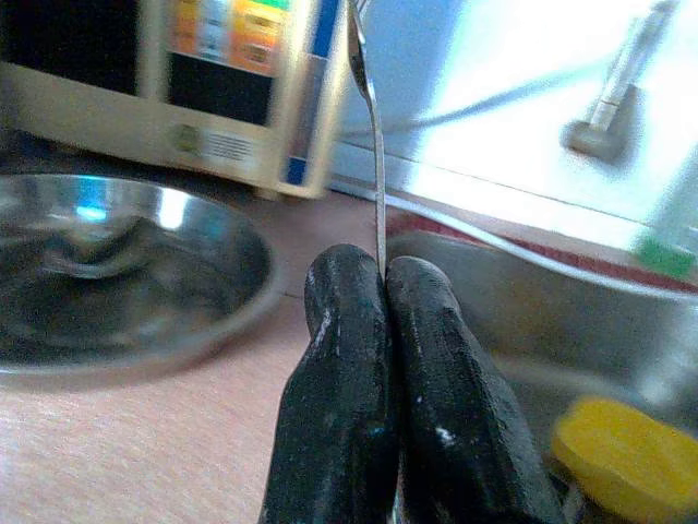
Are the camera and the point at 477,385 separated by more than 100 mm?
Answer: no
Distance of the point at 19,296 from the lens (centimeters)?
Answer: 19 cm
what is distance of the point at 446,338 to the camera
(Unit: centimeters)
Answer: 7 cm
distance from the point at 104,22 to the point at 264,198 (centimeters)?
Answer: 15 cm
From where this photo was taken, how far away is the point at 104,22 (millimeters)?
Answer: 264 mm
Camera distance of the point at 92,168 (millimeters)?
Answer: 301 mm
